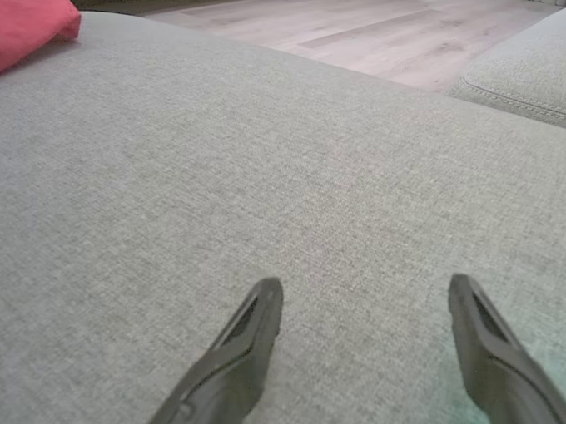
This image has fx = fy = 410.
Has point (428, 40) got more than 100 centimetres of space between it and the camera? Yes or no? yes
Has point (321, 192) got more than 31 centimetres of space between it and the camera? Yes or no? no
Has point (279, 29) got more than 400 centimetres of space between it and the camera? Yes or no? no
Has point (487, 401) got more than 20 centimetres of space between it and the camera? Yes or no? no
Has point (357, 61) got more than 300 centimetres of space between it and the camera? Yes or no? no
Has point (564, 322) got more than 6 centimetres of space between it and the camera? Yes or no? yes
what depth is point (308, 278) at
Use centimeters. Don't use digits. twelve centimetres
